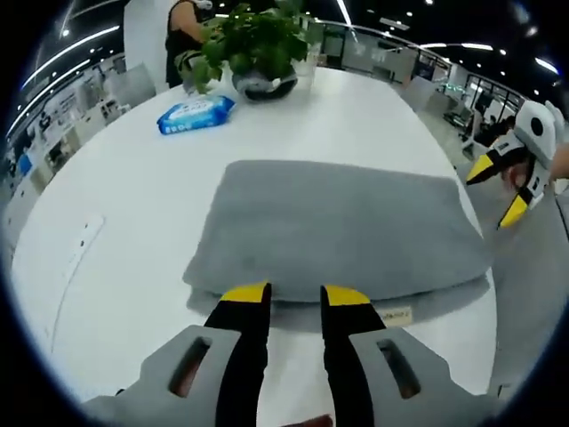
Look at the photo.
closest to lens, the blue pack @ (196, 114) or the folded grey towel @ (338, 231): The folded grey towel.
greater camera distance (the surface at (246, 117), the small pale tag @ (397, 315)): The surface at (246, 117).
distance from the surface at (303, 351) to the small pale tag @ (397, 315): 90 millimeters.
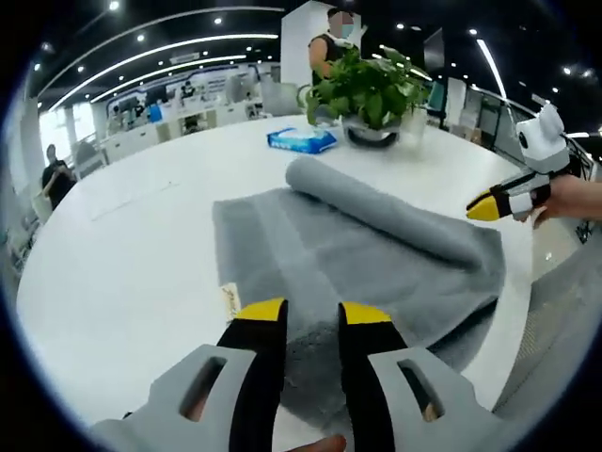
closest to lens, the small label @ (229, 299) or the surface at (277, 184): The small label @ (229, 299).
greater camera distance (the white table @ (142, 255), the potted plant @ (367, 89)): The potted plant.
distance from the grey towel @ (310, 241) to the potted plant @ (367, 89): 423 millimeters.
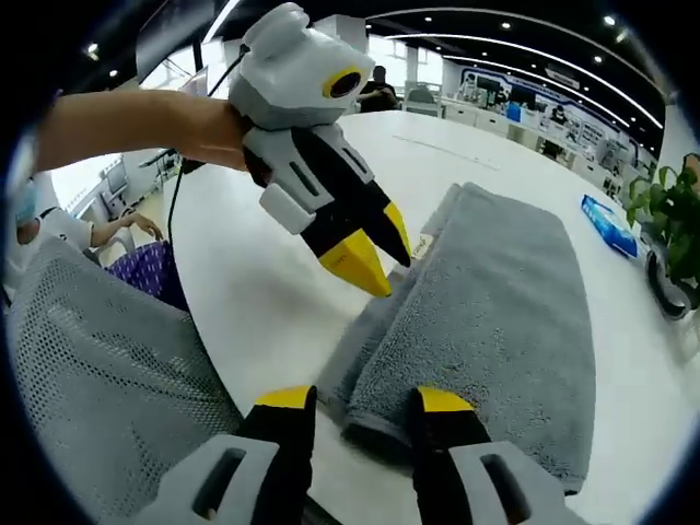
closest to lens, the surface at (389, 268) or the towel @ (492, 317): The towel @ (492, 317).
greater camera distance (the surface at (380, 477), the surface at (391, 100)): The surface at (391, 100).
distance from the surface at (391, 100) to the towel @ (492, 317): 2842 millimeters.
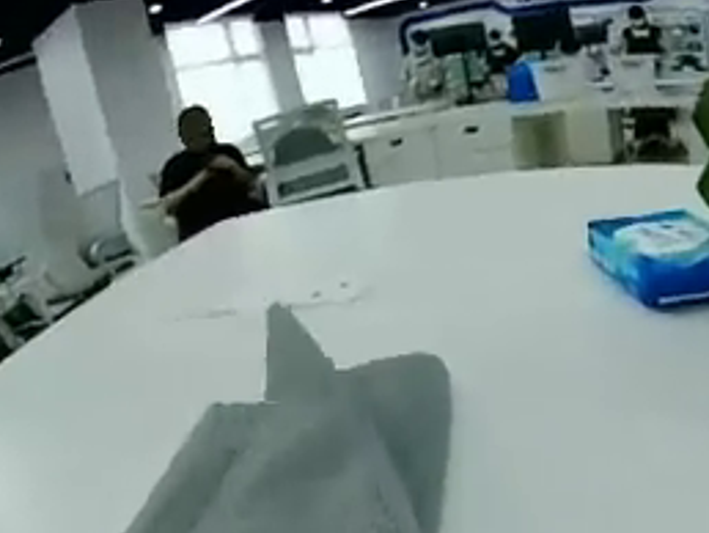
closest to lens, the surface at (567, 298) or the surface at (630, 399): The surface at (630, 399).
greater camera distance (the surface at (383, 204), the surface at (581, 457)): The surface at (383, 204).
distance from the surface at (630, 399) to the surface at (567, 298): 164 millimeters.
